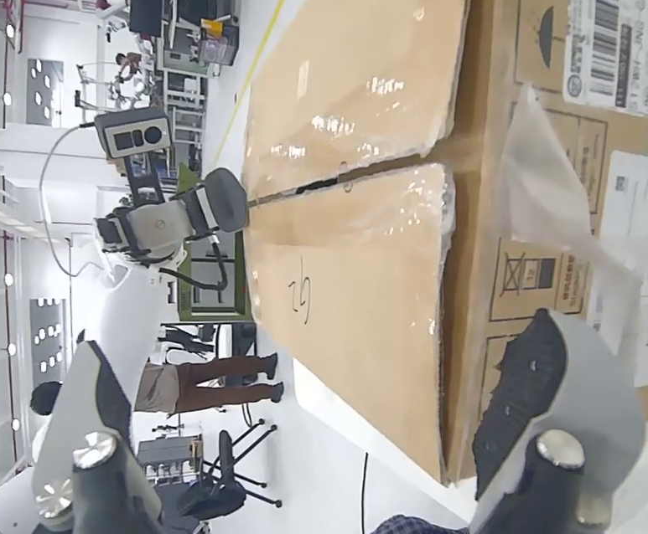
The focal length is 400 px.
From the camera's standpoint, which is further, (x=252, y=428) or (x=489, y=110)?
(x=252, y=428)

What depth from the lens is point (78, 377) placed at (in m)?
0.095

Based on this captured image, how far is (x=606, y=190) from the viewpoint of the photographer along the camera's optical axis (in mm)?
164

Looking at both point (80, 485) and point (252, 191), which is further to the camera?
point (252, 191)

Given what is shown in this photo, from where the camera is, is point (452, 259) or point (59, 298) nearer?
point (452, 259)

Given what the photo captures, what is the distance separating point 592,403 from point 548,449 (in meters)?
0.015

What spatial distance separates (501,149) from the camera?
138 mm

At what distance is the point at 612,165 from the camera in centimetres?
16.4

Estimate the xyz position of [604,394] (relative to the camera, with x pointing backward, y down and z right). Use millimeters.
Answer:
(-76, 25, 56)

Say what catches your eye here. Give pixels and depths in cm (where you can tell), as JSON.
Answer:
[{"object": "loose tape strip", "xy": [550, 176]}, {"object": "box", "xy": [355, 141], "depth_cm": 19.6}]

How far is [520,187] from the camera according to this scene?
0.467 ft

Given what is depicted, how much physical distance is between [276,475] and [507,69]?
331.4 cm

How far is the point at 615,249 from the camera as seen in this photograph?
17.0 centimetres

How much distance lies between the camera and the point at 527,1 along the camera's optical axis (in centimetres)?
13.9

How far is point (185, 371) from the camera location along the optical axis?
2791mm

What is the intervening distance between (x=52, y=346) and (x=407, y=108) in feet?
24.031

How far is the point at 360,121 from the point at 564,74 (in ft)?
0.271

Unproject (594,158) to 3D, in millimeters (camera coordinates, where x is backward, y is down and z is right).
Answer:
(-159, -43, 105)
